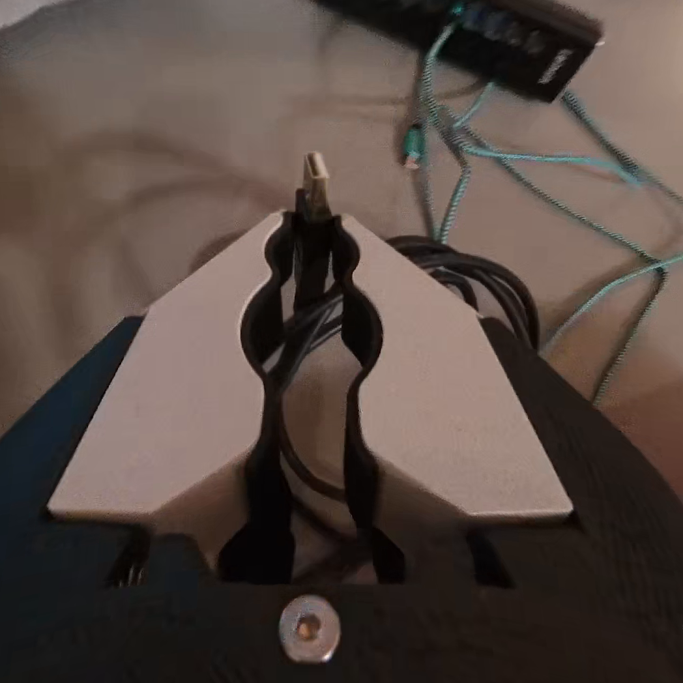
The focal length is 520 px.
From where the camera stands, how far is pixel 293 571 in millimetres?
237

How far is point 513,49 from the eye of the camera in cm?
29.3

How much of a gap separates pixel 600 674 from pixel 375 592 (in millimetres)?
21

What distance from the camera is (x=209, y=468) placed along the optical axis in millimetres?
72

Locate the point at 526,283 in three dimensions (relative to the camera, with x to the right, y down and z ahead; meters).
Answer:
(0.102, -0.035, 0.296)

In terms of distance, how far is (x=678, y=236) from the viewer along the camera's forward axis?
33.1cm

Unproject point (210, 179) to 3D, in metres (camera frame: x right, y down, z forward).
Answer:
(-0.070, -0.088, 0.267)

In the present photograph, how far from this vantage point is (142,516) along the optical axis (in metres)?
0.067

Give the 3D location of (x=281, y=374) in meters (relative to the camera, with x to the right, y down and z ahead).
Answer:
(-0.023, 0.010, 0.202)

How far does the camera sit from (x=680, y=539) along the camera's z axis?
0.068 meters

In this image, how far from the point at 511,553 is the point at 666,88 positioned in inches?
16.48

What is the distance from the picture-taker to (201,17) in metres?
0.288

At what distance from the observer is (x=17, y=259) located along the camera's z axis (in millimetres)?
235

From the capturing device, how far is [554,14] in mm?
274
